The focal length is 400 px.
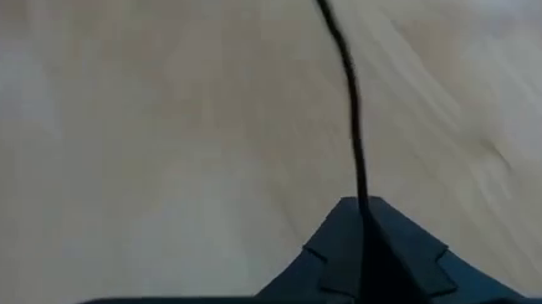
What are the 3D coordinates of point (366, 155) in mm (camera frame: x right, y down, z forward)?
(31, 1, 130)

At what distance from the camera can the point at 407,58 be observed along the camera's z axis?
5.72 inches

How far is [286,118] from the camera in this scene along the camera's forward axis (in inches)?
5.59

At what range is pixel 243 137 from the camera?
14.1 cm

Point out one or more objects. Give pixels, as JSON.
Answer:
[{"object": "thin black wire", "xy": [346, 57]}]

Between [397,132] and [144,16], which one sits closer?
[397,132]

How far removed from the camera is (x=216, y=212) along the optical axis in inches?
5.13

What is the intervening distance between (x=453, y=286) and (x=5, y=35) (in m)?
0.20

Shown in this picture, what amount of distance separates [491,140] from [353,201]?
0.195ft

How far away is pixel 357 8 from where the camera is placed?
160 millimetres

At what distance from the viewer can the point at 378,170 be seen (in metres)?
0.13

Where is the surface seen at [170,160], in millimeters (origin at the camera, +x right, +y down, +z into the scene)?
(-33, 3, 142)

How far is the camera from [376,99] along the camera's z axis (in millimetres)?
140

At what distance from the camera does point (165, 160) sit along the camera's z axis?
5.59 inches

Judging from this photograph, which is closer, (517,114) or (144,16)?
(517,114)

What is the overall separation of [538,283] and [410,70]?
81 millimetres

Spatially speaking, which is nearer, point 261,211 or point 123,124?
point 261,211

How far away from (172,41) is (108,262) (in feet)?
0.28
